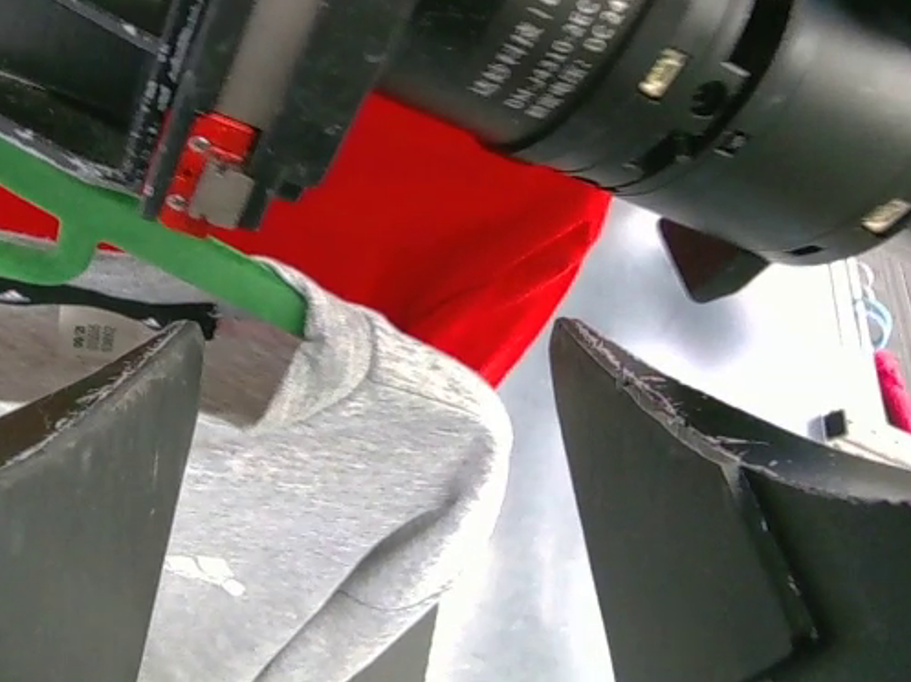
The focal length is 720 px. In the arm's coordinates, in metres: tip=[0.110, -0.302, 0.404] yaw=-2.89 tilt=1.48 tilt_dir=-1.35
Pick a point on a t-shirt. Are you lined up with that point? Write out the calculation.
T-shirt: at (444, 235)
Going straight down, the gripper lands at: (179, 603)
Gap right in the picture: about 0.061 m
Gap up in the picture: about 0.100 m
Picture right, in the arm's axes = (cos(yaw), sin(yaw)) = (cos(-2.89), sin(-2.89)) = (-0.969, -0.249)
Picture up, in the arm's axes = (-sin(yaw), cos(yaw)) = (0.249, -0.969)
Move = gap right * picture right + gap up * picture up = 0.061 * (-0.969, -0.249) + 0.100 * (0.249, -0.969) = (-0.034, -0.112) m
Goal = tip + move = (0.110, -0.302) + (-0.034, -0.112) = (0.076, -0.414) m
Length of the move = sqrt((-0.034)^2 + (-0.112)^2) = 0.117 m
Lined up (within 0.02 m)? 0.117 >= 0.02, so no
